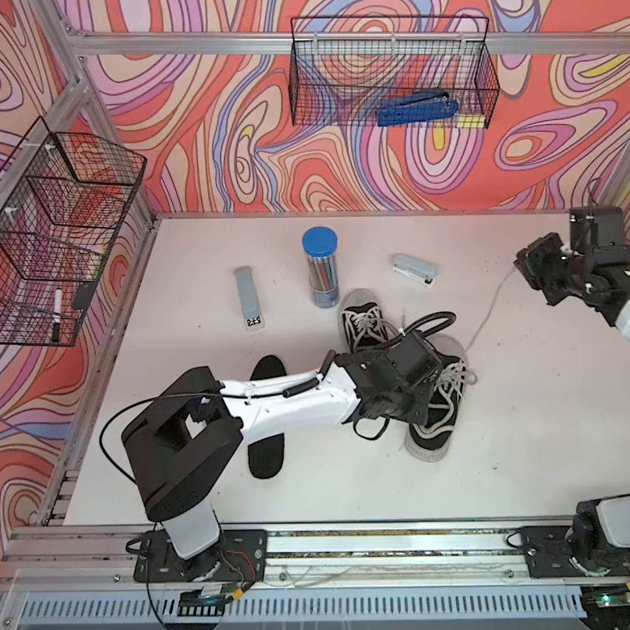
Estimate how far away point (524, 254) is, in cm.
72.7
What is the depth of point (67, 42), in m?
0.884
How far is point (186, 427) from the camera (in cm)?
50.1
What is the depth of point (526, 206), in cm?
125.9
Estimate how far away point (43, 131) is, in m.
0.823
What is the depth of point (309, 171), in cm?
116.0
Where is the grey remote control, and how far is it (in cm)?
(250, 304), 97.6 cm
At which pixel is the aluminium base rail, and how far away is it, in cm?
(365, 573), 74.0 cm
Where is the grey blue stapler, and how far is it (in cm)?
(420, 272), 106.4 cm
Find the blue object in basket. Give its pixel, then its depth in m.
(439, 105), 0.882 m
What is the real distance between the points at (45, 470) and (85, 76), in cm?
74.8
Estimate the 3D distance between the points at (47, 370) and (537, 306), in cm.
86.5
